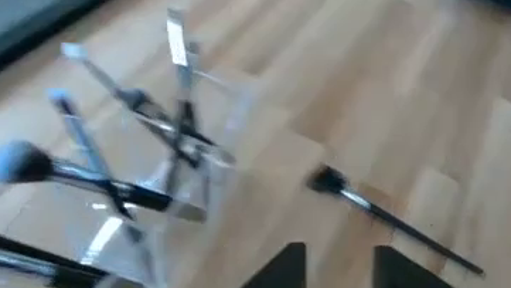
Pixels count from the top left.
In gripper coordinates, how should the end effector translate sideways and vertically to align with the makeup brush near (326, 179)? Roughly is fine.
Right by 1cm, then down by 7cm.
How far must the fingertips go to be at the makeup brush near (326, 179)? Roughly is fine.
27cm.
